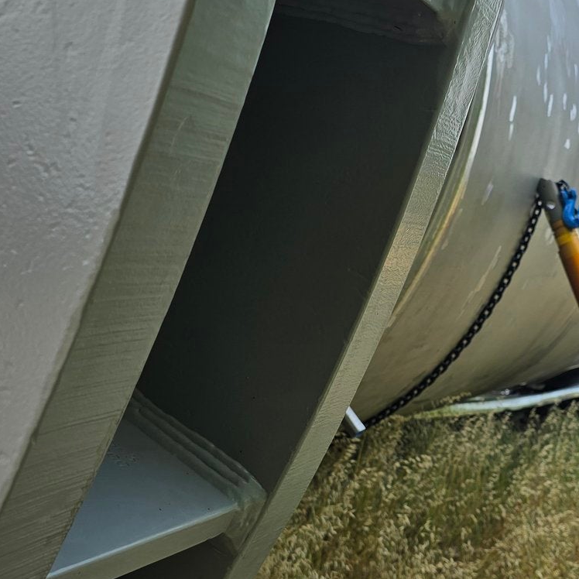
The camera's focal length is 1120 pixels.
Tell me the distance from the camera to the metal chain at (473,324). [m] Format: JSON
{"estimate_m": 4.07}
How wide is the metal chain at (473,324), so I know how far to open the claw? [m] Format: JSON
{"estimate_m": 0.04}
